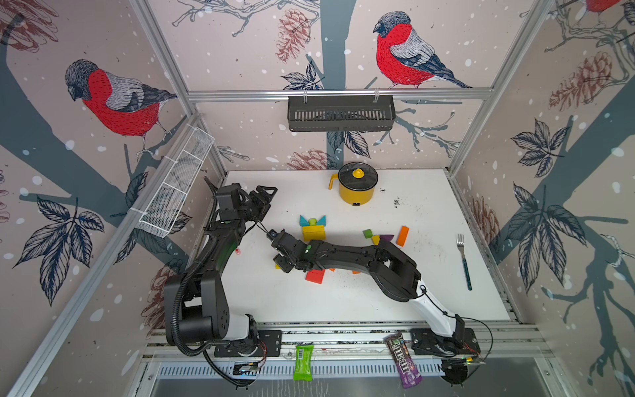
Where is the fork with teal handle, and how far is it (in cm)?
(460, 237), 96.2 cm
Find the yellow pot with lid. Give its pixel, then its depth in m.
(358, 180), 1.101 m
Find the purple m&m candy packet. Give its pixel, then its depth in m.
(410, 376), 0.682 m
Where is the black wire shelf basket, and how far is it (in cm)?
(324, 113), 107.5 cm
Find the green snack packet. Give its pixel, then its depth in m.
(304, 353), 0.716 m
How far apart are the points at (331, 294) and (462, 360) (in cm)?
43.3
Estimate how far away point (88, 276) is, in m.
0.53
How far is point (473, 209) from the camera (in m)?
1.10
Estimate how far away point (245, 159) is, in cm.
122.5
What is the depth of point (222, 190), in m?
0.69
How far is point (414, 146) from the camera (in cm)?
117.4
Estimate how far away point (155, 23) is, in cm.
75.7
